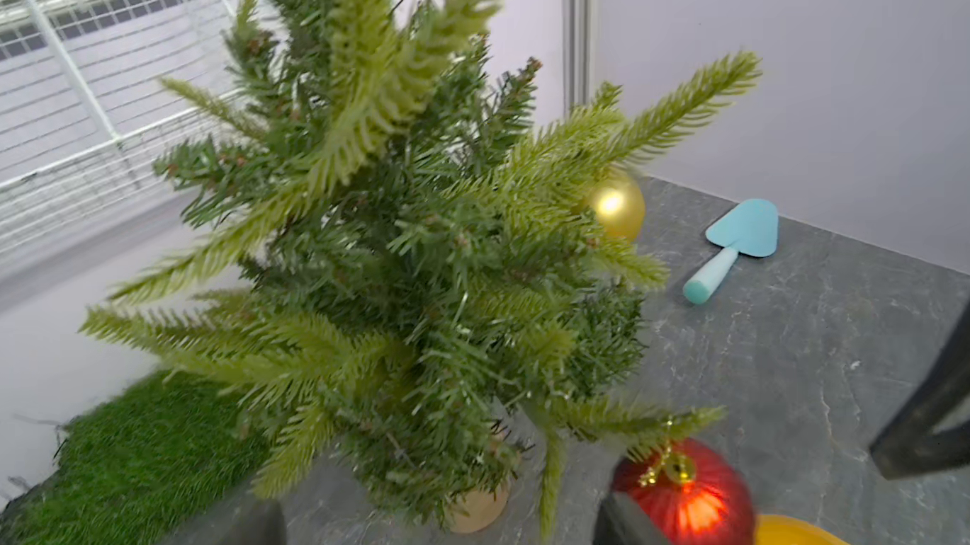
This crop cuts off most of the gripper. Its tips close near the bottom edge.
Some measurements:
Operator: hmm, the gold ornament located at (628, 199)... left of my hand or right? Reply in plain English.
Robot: The lateral correction needed for the gold ornament located at (628, 199) is to the right.
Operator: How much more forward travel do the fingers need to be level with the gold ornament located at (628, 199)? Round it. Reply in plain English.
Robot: Along the gripper's pointing direction, the gold ornament located at (628, 199) lies ahead of the fingertips by 0.23 metres.
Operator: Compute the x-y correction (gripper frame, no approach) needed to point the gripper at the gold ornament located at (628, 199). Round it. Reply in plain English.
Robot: In the gripper's frame, pointing the fingers straight at the gold ornament located at (628, 199) calls for a shift of 0.13 metres right and 0.02 metres down.
